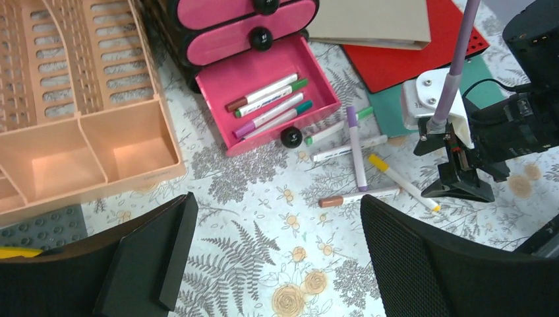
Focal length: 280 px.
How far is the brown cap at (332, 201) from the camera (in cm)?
39.7
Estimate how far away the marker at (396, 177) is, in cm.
40.4
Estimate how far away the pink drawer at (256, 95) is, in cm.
40.2
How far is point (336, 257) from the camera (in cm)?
36.8
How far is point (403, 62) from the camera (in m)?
0.472
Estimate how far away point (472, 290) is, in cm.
6.1
